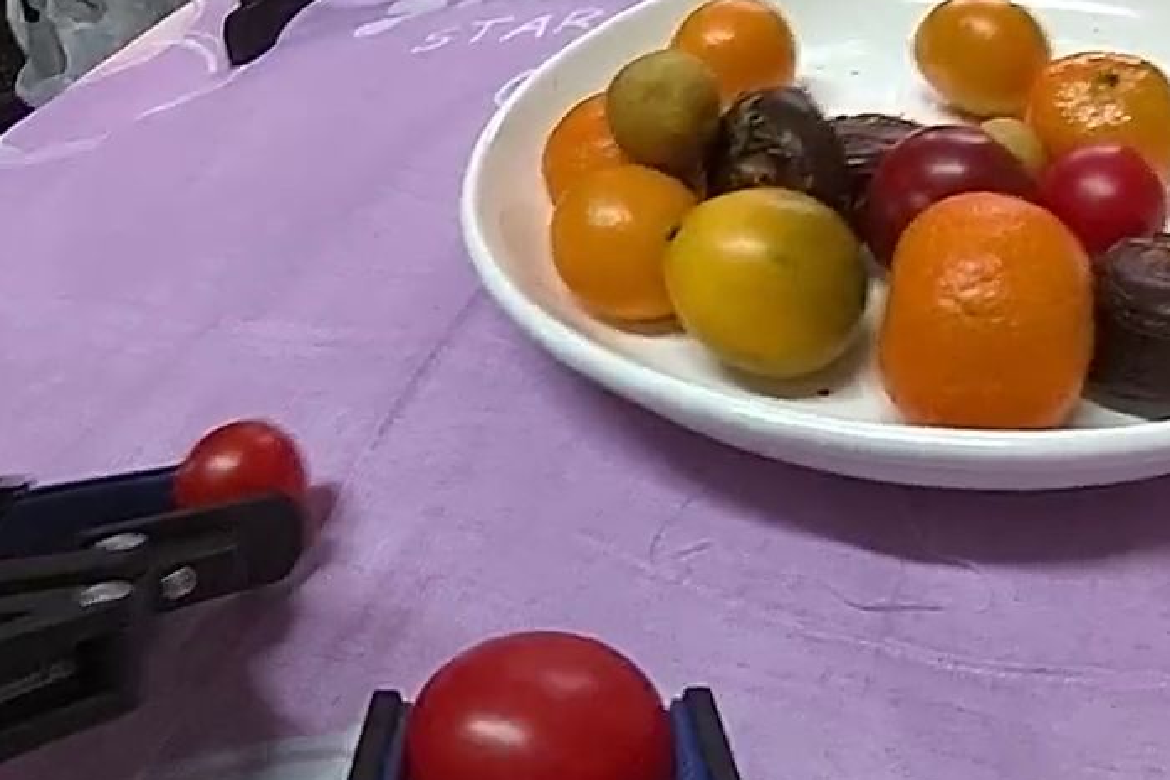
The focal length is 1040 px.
In standard image coordinates, where y grows downward, which of the greenish fruit at [662, 108] or the yellow-orange fruit at [766, 280] has the smaller y value?
=> the greenish fruit
Would shoving the small red tomato at [1103, 195] leftward bring it closer to the middle of the picture?
=> yes
If the image is turned a quarter turn counterclockwise, does the yellow-orange fruit at [766, 280] end up lower or higher than the small red tomato at [1103, 195]?
=> lower
Pulling the yellow-orange fruit at [766, 280] toward the side edge of the photo it's closest to: left or right?
=> right
